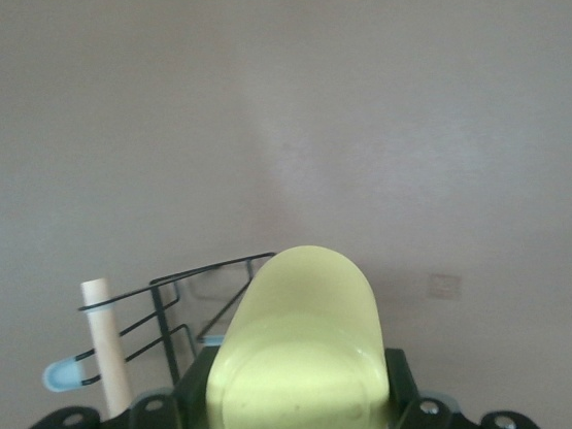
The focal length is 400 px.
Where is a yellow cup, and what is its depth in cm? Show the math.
Position in the image: (299, 389)
Opposite edges: (216, 356), (383, 356)
Apparent span = 383 − 216 = 167 px
True span ≈ 5.3 cm
Distance from the camera = focal length × true span ÷ apparent span = 400 × 5.3 ÷ 167 = 12.7 cm
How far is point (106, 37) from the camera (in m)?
0.412
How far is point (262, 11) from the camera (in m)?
0.392
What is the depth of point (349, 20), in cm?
38.2
